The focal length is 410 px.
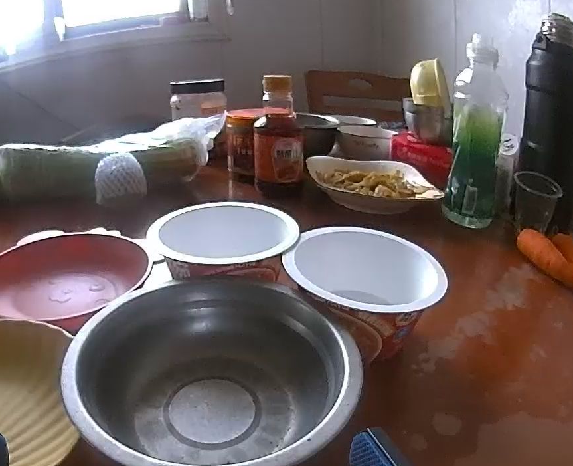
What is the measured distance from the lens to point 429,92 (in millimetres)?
521

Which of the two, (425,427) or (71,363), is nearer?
(71,363)

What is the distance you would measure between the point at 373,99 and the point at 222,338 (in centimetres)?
133.8

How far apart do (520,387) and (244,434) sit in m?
0.193

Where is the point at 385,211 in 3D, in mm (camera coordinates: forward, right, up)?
(478, 118, 29)

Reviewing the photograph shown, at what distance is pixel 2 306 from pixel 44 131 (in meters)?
1.317

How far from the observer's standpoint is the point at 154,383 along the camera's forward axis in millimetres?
213

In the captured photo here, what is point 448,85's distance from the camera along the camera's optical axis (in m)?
1.213

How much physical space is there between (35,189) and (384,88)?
1.239 meters

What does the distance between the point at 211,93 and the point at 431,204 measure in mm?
388

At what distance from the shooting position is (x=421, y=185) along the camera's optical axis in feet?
1.722

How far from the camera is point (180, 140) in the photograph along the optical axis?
1.647ft

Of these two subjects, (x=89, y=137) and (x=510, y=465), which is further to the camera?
(x=89, y=137)

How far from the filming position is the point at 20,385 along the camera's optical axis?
0.195m

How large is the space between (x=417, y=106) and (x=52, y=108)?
1.294 metres

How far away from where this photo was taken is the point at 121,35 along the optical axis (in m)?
1.285

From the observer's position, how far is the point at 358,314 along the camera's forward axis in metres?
0.221

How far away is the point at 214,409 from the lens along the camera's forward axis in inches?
8.09

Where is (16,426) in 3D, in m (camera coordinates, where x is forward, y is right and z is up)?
(0.168, -0.143, -0.102)

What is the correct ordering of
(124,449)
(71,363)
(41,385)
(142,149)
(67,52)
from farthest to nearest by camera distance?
(67,52), (142,149), (41,385), (71,363), (124,449)

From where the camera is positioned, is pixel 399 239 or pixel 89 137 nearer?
pixel 399 239

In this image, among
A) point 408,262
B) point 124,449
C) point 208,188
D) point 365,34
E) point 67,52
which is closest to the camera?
point 124,449

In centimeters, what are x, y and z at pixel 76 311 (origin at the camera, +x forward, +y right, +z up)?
(26.9, -15.4, -5.5)
